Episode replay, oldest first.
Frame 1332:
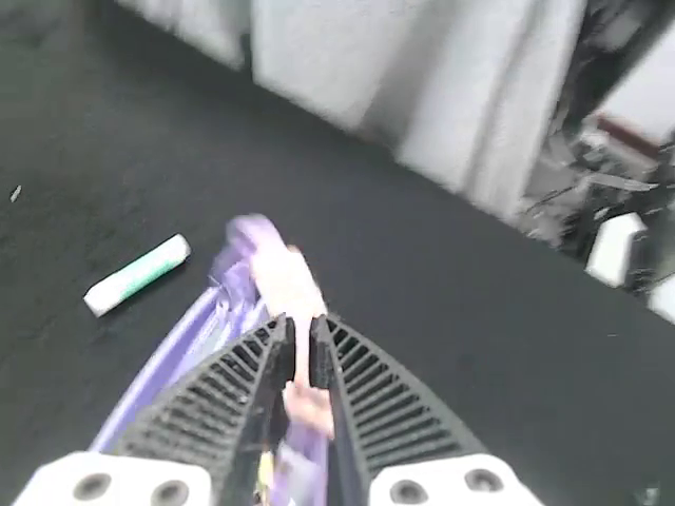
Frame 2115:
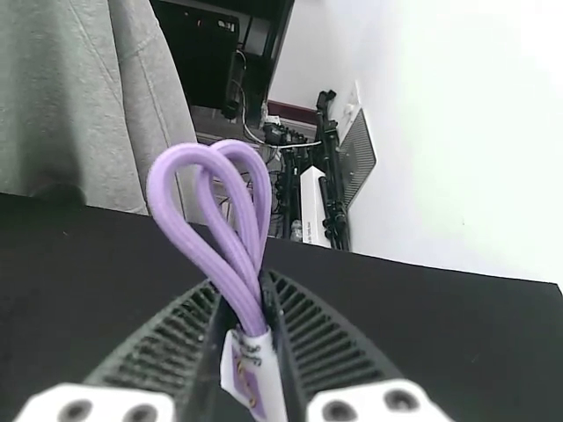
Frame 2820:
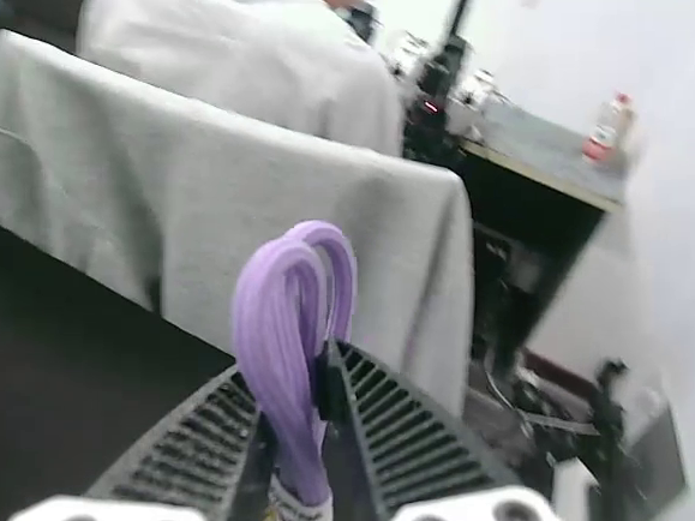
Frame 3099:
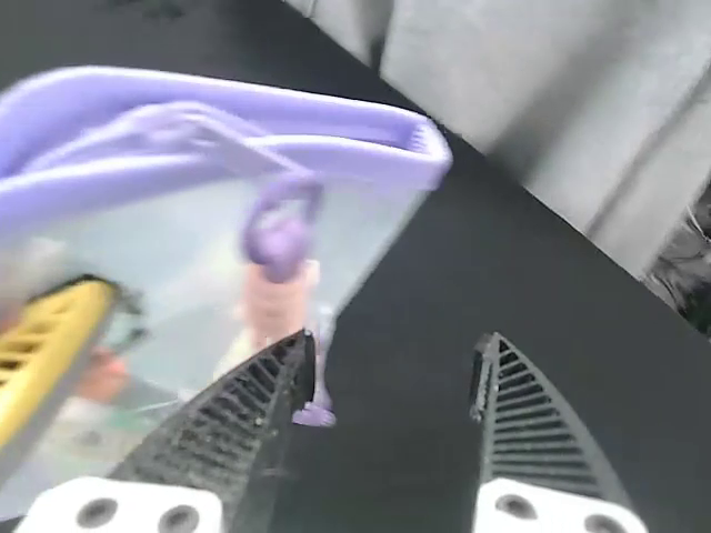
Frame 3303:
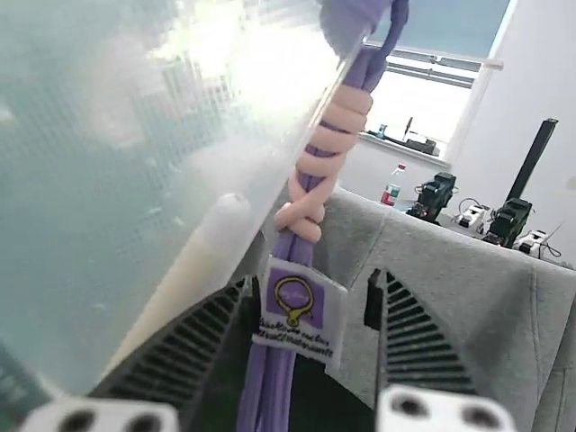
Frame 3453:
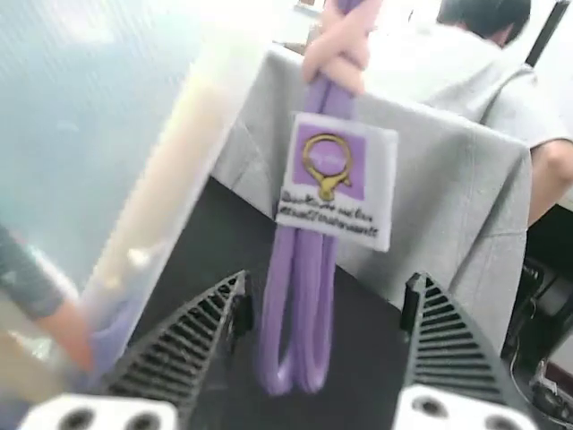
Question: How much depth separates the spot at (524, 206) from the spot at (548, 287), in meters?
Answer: 1.165 meters.

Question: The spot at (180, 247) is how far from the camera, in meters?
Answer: 0.540 meters.

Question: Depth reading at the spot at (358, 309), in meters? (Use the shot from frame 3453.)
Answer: 0.509 meters.

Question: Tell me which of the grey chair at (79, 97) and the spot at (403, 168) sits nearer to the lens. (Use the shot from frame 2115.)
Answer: The grey chair at (79, 97).

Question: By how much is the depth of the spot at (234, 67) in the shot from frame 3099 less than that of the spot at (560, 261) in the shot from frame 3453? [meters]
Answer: 1.099 meters.

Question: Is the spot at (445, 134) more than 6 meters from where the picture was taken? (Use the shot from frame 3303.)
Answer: Nope.

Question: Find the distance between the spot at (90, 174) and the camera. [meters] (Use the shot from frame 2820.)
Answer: 0.570 meters.

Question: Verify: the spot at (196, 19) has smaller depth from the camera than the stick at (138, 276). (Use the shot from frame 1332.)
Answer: Nope.

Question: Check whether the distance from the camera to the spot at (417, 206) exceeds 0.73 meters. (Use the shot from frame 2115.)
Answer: Yep.

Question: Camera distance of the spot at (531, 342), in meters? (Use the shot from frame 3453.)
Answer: 1.749 meters.

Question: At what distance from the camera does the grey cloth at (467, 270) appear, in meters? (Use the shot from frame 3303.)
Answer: 0.538 meters.

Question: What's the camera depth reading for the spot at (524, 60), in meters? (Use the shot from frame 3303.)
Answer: 2.278 meters.

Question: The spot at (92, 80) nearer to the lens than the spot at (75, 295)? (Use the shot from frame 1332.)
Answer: Nope.

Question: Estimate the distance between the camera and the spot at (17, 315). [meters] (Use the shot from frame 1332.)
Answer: 0.387 meters.

